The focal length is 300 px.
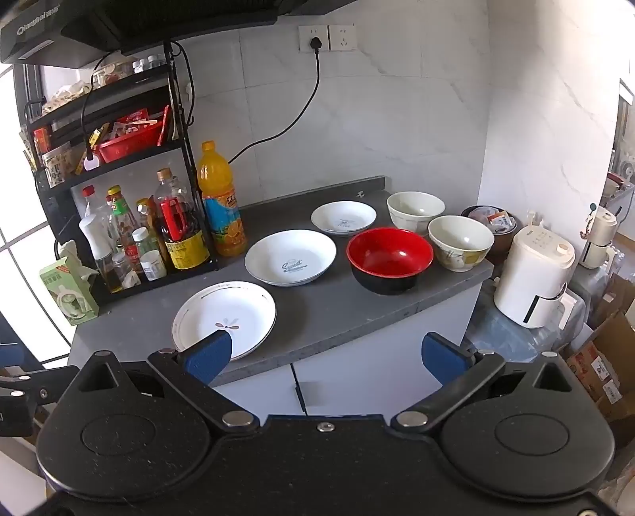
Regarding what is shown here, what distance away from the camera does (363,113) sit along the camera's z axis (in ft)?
2.765

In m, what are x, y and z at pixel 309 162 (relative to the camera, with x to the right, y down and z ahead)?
(-0.051, -0.305, 0.869)

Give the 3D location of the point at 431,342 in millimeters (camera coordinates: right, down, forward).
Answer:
(44, 34, 117)

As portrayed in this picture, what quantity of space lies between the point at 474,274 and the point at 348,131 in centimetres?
56.8

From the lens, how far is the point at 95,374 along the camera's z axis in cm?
6.4

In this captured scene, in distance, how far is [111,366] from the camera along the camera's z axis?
6.6 cm

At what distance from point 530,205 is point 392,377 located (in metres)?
0.902

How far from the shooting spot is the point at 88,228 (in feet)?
1.674

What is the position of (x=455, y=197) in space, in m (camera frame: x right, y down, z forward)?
(0.569, -0.286, 1.200)

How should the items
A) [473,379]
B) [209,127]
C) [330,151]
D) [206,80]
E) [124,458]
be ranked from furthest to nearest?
[330,151]
[209,127]
[206,80]
[473,379]
[124,458]

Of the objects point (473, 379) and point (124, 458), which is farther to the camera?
point (473, 379)

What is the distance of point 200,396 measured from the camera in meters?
0.063

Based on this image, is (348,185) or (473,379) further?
(348,185)

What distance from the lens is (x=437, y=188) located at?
44.56 inches

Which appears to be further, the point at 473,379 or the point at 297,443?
the point at 473,379

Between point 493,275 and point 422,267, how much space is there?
0.588 m

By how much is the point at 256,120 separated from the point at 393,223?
48.1cm

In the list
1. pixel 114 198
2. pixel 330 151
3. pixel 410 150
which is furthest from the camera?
pixel 410 150

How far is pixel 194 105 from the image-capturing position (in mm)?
642

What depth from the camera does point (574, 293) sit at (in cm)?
85.0

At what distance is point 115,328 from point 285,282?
1.362ft

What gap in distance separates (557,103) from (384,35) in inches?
26.12

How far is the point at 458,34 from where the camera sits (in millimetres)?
774
